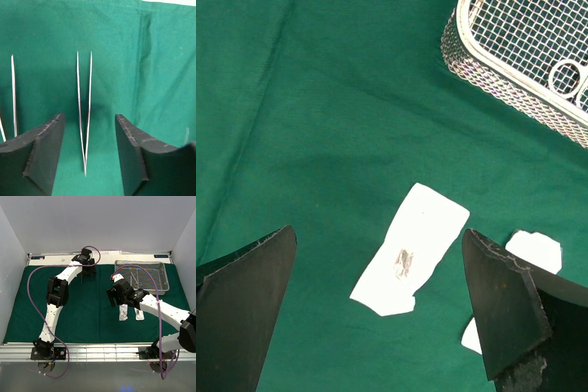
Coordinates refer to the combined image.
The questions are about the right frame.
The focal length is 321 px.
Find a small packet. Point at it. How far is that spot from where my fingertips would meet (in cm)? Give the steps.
Where the fingertips would meet: at (377, 236), depth ≈ 14.9 cm
Small packet: at (410, 249), depth ≈ 26.0 cm
Ahead = object depth - fingertip depth = 26.0 - 14.9 = 11.1 cm
Right of the fingertips ≈ 2.2 cm
Down from the fingertips ≈ 2.3 cm
Distance = sqrt(ahead^2 + right^2 + down^2) = sqrt(11.1^2 + 2.2^2 + 2.3^2) = 11.5 cm
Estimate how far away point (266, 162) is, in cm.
24.3
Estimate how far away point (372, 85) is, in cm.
23.7
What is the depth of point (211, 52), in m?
0.226
